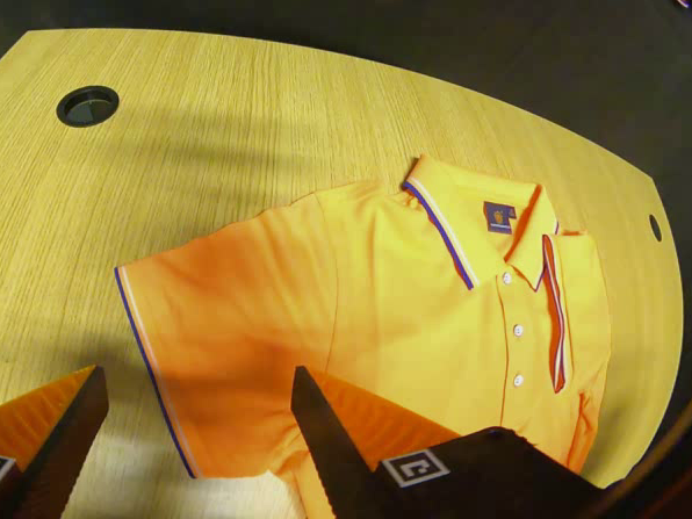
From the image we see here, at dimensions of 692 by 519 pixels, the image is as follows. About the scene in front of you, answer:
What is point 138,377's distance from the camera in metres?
0.177

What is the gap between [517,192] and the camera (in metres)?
0.356

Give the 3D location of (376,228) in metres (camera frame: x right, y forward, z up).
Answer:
(0.023, 0.273, 0.025)

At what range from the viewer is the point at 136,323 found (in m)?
0.183

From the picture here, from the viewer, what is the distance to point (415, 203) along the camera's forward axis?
0.966 feet

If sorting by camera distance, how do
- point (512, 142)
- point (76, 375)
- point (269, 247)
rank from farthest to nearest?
1. point (512, 142)
2. point (269, 247)
3. point (76, 375)

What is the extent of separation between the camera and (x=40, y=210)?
18.5cm

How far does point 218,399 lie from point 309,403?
0.252 feet

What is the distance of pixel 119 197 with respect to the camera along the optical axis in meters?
0.213

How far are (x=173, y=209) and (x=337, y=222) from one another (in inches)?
4.52

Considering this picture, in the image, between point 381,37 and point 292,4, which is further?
point 381,37

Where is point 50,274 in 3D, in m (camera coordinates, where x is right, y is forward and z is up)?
(-0.177, 0.175, -0.016)

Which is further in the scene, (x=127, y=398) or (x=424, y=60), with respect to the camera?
(x=424, y=60)

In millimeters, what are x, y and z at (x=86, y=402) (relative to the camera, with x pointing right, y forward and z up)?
(-87, 103, -64)

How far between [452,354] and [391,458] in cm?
17.5

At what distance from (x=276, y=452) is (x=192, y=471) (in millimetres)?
48

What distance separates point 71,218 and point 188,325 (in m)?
0.116

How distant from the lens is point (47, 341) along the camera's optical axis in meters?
0.160

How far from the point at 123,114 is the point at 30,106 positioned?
0.095 m

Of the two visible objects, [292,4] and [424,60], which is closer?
[292,4]

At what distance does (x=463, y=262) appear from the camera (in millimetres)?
283

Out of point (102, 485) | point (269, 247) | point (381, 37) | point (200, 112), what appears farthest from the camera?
point (381, 37)

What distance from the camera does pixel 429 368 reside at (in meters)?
0.243
